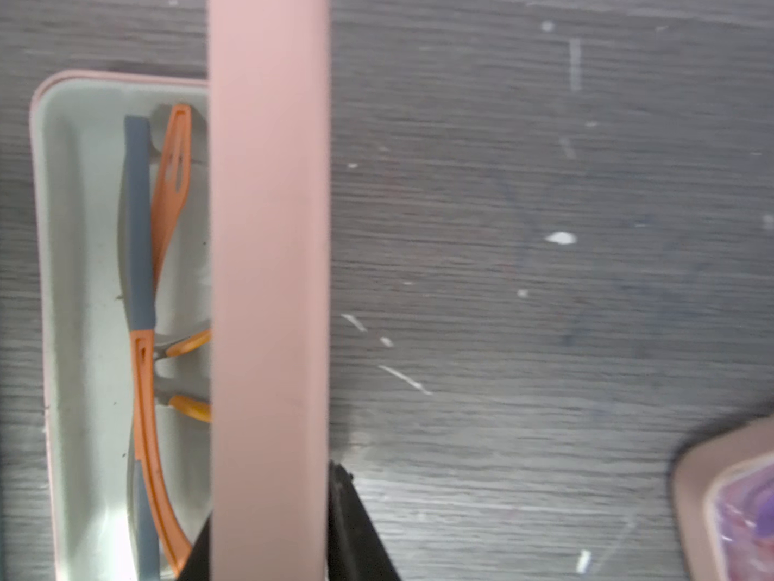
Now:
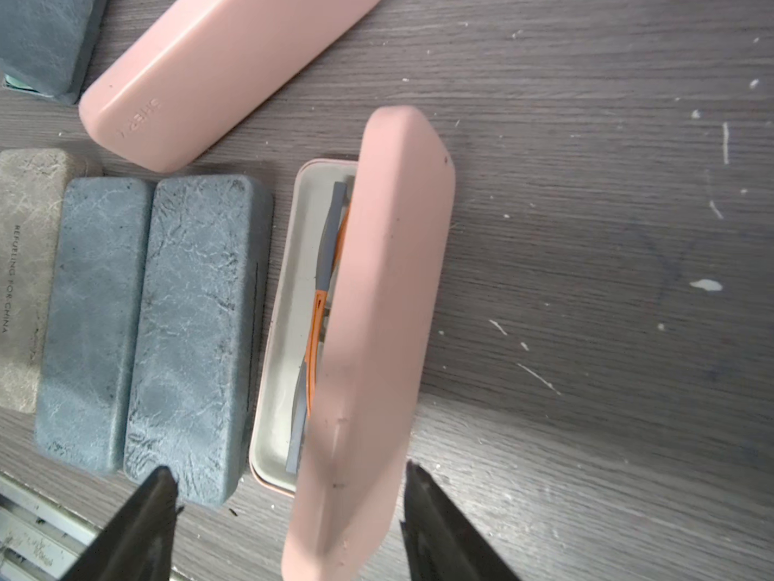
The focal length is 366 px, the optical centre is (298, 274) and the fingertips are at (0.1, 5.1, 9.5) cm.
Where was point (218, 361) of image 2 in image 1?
out of view
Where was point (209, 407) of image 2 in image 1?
out of view
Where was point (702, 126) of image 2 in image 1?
[552, 42]
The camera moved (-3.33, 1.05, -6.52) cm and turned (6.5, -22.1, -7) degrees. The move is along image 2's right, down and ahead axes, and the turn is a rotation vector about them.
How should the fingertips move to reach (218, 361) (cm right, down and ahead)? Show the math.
Match in image 1: out of view, so can't triangulate
Estimated depth ≈ 18.2 cm
Right of the camera ≈ -4.0 cm
Down from the camera ≈ 4.1 cm
Offset = (right, down, depth) − fingertips = (-4.0, 4.1, 18.2) − (0.1, 5.1, 9.5) = (-4.1, -1.0, 8.7) cm
Between the fingers? no
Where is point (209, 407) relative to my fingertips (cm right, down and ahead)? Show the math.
Match in image 1: out of view, so can't triangulate
Estimated depth ≈ 18.2 cm
Right of the camera ≈ -4.4 cm
Down from the camera ≈ 6.2 cm
Offset = (right, down, depth) − fingertips = (-4.4, 6.2, 18.2) − (0.1, 5.1, 9.5) = (-4.5, 1.1, 8.7) cm
Between the fingers? no
